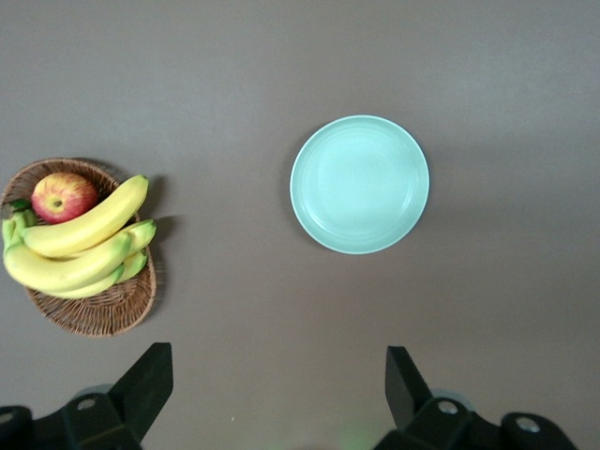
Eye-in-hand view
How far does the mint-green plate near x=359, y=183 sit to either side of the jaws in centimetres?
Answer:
right: 9
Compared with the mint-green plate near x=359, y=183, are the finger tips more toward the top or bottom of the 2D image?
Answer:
bottom
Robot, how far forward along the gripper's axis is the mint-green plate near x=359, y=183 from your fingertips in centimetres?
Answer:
39
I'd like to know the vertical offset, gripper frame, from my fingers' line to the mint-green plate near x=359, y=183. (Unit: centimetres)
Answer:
up: 10
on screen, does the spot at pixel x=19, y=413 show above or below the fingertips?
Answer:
below
